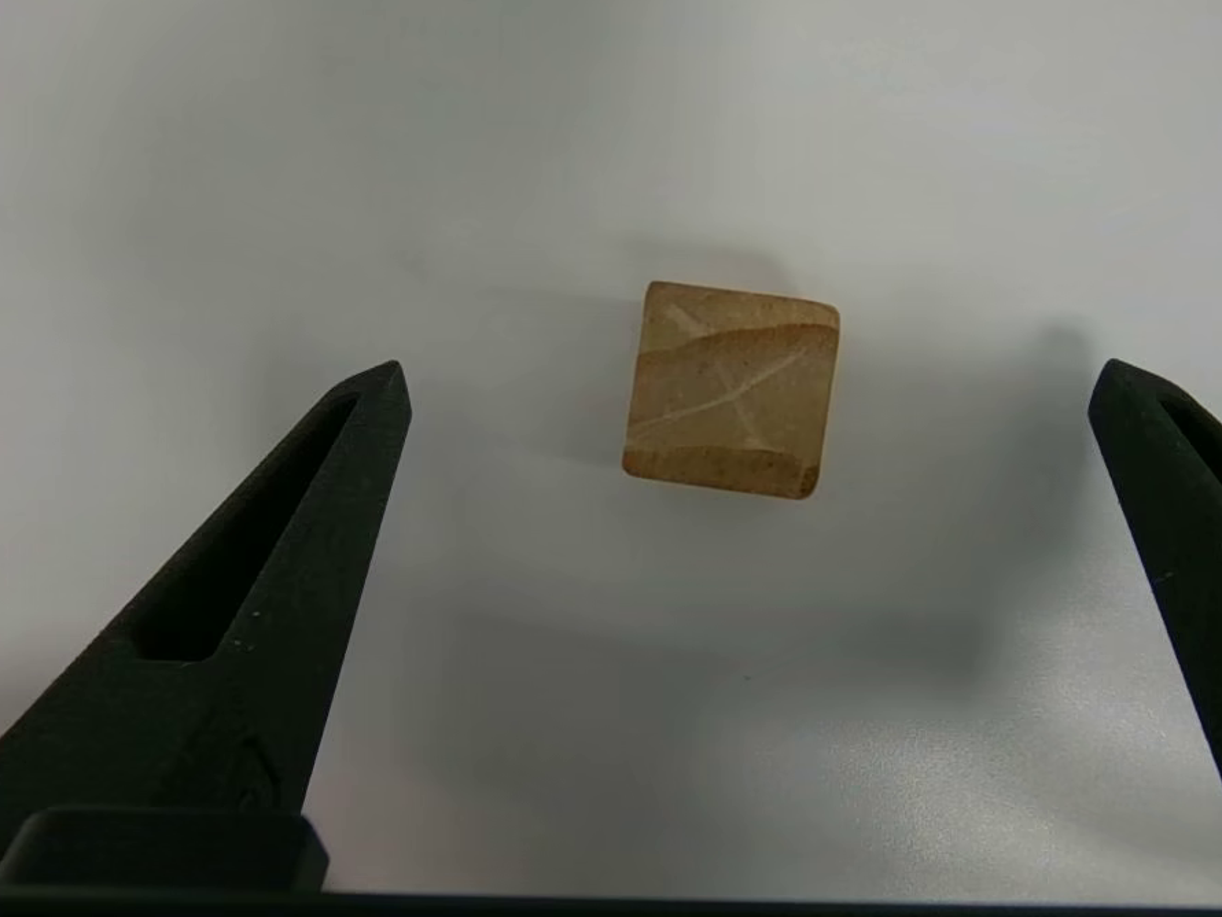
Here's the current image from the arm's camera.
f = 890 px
From the image, the width of the small wooden cube is estimated at 1.0 in.
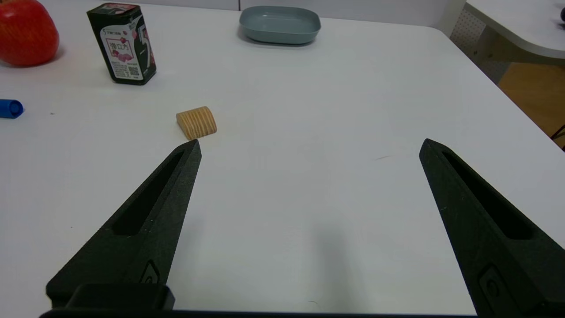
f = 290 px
From the image, the width of the half-round block is estimated at 1.3 in.
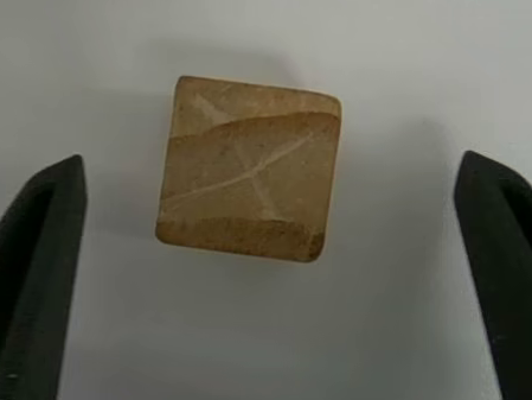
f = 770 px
From the image, the width of the small light-brown wooden cube is estimated at 1.0 in.
